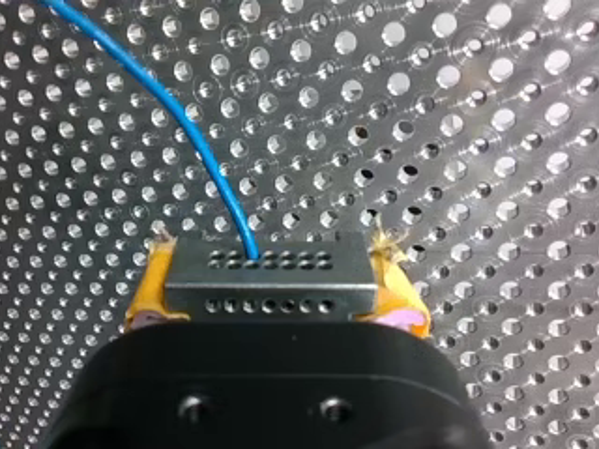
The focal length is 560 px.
depth reading for the connector seen at x=266, y=275 = 11.1 cm
proximity winner pixel x=19, y=225 vs pixel x=354, y=275 = Pixel x=354, y=275
lens-to-pixel x=94, y=73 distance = 28.5 cm
camera-to-pixel x=358, y=285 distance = 11.0 cm
